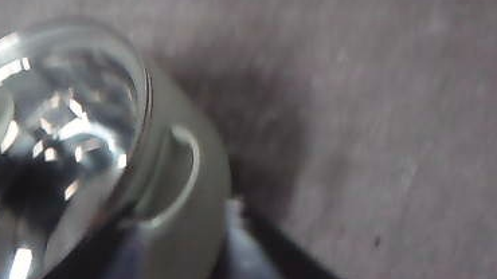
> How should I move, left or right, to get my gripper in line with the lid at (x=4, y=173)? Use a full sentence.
To grasp the lid at (x=4, y=173), the jaws have to slide left.
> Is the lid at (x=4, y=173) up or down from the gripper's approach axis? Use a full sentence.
In gripper coordinates, the vertical direction toward the lid at (x=4, y=173) is down.
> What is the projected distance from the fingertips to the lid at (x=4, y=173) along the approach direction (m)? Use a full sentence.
Moving straight along its axis, the tool tip reaches the level of the lid at (x=4, y=173) after 0.332 m.
